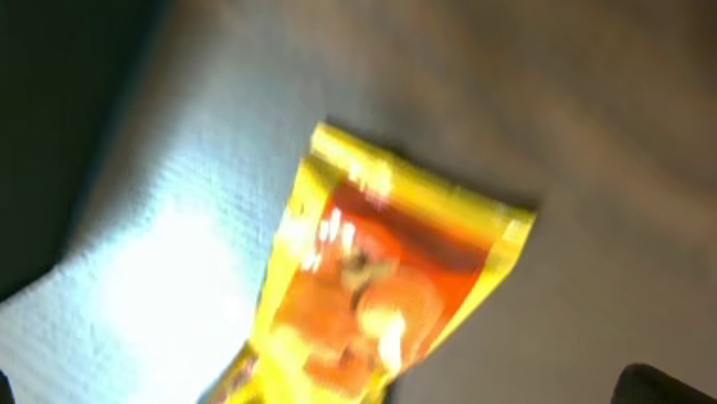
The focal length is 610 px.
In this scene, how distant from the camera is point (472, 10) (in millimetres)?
171

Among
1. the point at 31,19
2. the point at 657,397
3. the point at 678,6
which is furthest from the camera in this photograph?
the point at 678,6

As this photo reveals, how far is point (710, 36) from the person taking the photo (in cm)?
16.7

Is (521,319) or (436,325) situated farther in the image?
(521,319)

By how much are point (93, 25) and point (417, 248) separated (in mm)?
104

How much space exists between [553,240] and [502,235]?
20 mm

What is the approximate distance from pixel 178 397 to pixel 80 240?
0.064 m

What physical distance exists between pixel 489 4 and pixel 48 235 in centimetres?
14.8

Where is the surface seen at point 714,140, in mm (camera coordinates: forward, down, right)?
(173, -17, 95)

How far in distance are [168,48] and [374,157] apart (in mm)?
71

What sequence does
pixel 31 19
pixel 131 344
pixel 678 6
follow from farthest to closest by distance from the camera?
pixel 131 344
pixel 678 6
pixel 31 19

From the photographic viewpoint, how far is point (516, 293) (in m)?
0.188

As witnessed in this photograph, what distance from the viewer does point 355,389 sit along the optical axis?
0.169 metres

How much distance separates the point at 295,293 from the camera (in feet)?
0.566

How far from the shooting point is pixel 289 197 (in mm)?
188

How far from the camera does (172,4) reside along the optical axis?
178 mm

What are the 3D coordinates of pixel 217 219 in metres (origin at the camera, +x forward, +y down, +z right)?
(0.192, 0.006, -0.045)

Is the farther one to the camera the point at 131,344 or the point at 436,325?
the point at 131,344

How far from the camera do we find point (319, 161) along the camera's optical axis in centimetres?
17.5

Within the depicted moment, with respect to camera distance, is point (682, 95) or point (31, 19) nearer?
point (31, 19)

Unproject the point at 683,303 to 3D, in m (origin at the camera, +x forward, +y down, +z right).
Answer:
(0.184, 0.029, 0.093)

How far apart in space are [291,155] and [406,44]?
0.047 meters

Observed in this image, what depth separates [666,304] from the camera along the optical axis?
0.607ft
